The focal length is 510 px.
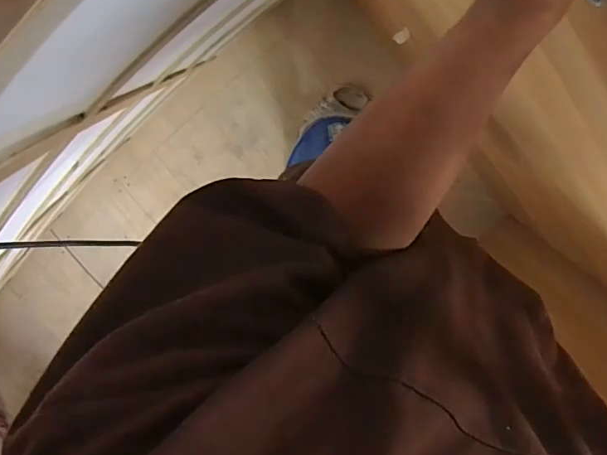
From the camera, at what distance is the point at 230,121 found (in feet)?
4.09

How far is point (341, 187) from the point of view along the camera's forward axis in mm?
324

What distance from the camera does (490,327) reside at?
14.43 inches

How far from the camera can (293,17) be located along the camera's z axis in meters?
1.15

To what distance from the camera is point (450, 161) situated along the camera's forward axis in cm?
30.6

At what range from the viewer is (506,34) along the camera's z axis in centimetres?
25.3
